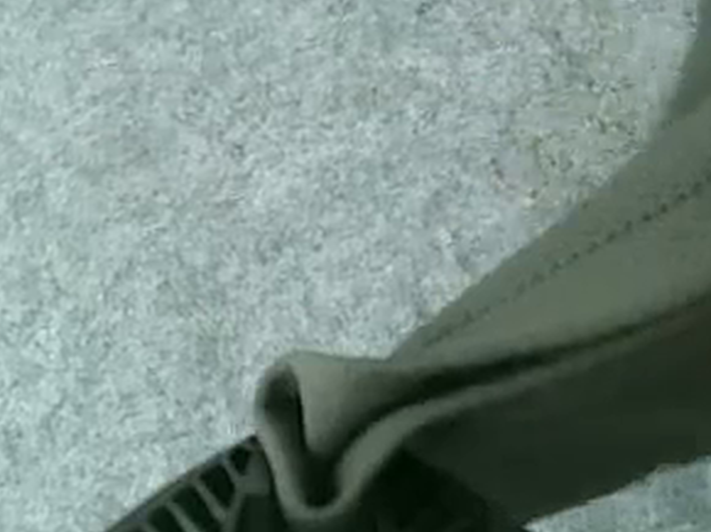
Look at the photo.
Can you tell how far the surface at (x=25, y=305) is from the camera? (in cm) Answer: In this image, the depth of the surface at (x=25, y=305) is roughly 36.2 cm.
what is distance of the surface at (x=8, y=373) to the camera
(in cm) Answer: Looking through the camera, the surface at (x=8, y=373) is about 35.5 cm away.
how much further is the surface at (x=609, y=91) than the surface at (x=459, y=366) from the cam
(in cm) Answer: The range offset of the surface at (x=609, y=91) beyond the surface at (x=459, y=366) is 17.3 cm.
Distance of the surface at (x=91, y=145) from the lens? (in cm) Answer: By my estimate, the surface at (x=91, y=145) is 37.3 cm from the camera.
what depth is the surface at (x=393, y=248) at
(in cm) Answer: The surface at (x=393, y=248) has a depth from the camera of 31.5 cm.
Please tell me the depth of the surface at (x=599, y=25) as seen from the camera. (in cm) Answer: From the viewpoint of this photo, the surface at (x=599, y=25) is 31.2 cm away.
